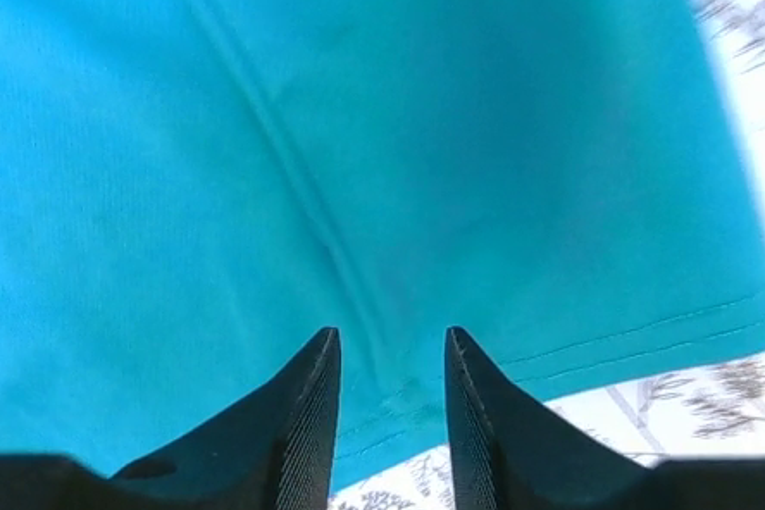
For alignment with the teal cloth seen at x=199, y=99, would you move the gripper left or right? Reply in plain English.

To grasp the teal cloth seen at x=199, y=99, the jaws have to slide left.

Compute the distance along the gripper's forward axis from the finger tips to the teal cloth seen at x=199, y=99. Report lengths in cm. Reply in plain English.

Projected onto the approach axis, the distance from the fingertips to the teal cloth seen at x=199, y=99 comes to 6.4 cm.

